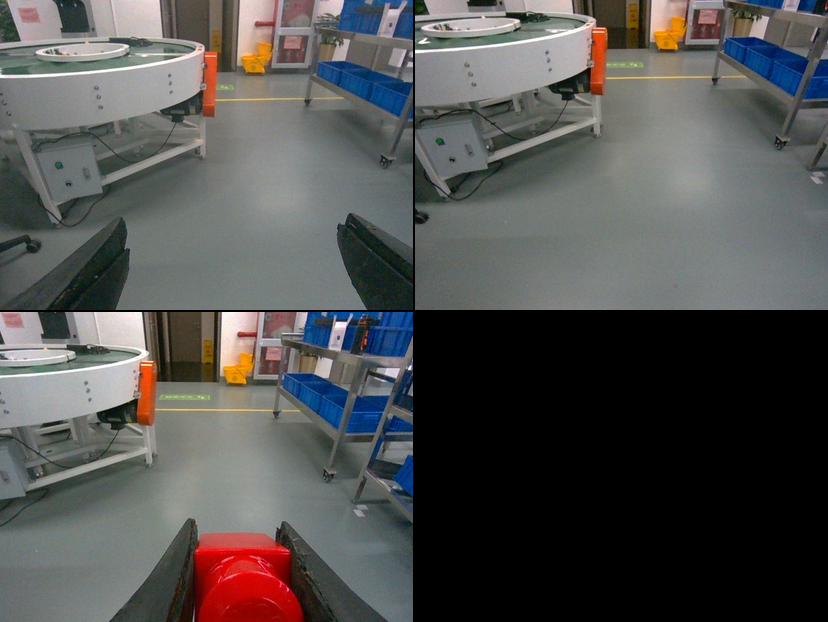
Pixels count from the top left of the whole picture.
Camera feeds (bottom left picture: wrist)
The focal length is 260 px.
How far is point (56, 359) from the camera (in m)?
1.763
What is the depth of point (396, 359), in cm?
157.7
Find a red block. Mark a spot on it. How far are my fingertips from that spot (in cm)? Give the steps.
Where the fingertips would meet: pixel (233, 531), depth: about 10.1 cm
Red block: pixel (242, 570), depth: about 7.0 cm
Ahead = object depth - fingertip depth = 7.0 - 10.1 = -3.1 cm
Right of the fingertips: about 0.0 cm
Down from the fingertips: about 0.3 cm
Straight-line distance = sqrt(ahead^2 + right^2 + down^2) = sqrt((-3.1)^2 + 0.0^2 + 0.3^2) = 3.1 cm
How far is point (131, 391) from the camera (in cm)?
170.6
